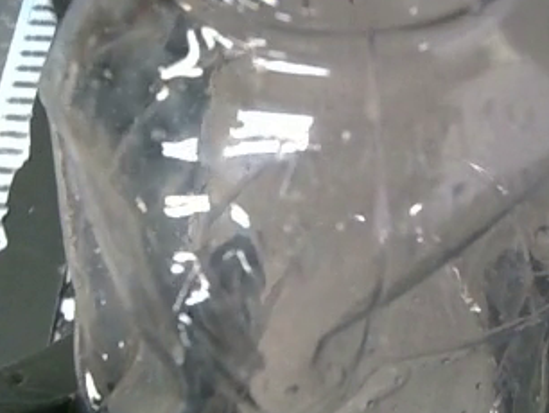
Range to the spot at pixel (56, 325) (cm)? Around 40.8cm
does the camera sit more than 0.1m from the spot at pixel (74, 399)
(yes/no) No
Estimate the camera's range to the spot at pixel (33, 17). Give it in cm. Around 46.9cm
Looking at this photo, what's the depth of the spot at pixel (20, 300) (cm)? Around 41.4cm
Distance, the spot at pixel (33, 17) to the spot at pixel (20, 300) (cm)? Around 18.1cm
